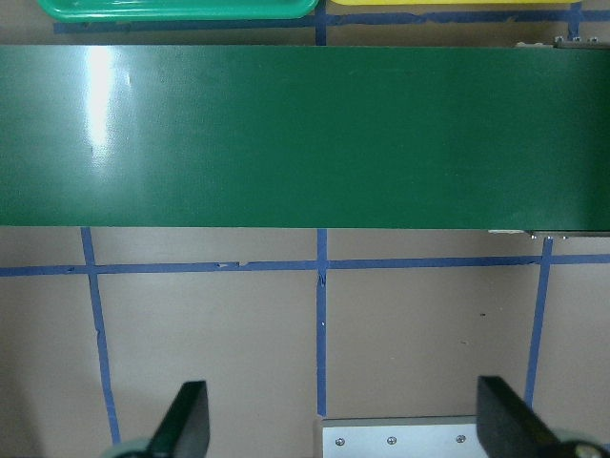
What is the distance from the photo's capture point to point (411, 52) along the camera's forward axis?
0.350 meters

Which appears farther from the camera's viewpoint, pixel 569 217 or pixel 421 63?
pixel 569 217

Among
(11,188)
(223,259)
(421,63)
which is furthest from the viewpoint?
(223,259)

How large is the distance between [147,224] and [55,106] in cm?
12.1

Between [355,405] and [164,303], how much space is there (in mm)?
247

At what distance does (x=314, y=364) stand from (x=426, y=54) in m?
0.339

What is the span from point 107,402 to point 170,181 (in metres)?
0.302

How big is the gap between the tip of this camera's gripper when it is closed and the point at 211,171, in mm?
255

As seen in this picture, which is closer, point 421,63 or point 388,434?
point 421,63

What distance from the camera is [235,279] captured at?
47.1cm

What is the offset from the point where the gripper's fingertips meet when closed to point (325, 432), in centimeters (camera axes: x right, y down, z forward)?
(0.6, 17.8, 34.8)

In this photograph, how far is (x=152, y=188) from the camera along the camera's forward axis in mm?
374

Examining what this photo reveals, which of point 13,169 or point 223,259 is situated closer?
point 13,169

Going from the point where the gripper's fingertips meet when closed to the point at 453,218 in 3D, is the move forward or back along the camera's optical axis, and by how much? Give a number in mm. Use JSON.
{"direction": "forward", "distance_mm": 219}

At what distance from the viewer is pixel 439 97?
0.359 metres

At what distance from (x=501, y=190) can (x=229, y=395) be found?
1.202 ft

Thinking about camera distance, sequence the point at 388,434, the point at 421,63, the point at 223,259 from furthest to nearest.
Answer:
1. the point at 388,434
2. the point at 223,259
3. the point at 421,63

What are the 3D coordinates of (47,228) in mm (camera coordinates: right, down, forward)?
(-274, 3, 457)

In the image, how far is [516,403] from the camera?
125mm

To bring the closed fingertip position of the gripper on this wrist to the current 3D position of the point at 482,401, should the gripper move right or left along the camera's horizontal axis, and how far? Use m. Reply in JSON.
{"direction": "right", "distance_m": 0.044}

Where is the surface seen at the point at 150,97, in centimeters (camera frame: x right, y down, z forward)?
(-13.1, -10.4, 35.9)

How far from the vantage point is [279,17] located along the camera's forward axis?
1.267ft

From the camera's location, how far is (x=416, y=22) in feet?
1.337

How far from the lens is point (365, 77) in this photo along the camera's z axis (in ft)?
1.164

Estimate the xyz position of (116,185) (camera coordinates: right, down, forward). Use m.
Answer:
(-0.165, -0.034, 0.374)

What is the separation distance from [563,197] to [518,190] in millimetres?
40

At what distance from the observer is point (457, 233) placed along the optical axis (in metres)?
0.459
